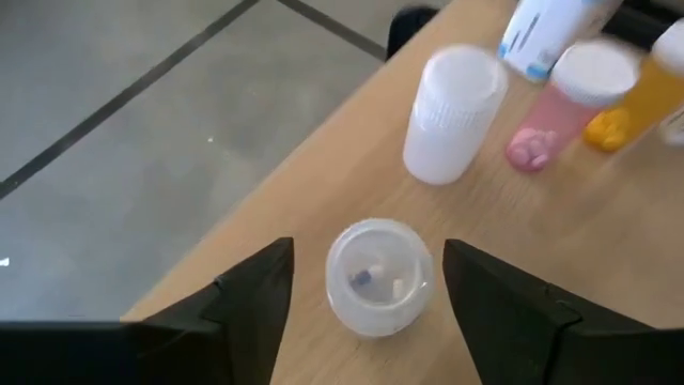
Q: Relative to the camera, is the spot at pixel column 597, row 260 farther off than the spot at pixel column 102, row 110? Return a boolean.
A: False
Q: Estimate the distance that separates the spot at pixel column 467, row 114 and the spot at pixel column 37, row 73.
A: 6.9 feet.
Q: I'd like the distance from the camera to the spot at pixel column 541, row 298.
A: 0.2 feet.
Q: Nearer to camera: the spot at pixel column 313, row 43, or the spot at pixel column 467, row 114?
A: The spot at pixel column 467, row 114.
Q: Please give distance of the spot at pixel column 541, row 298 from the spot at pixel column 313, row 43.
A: 5.5 feet.
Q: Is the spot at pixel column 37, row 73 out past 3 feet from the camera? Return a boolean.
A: True
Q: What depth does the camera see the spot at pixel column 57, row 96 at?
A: 4.9 feet.
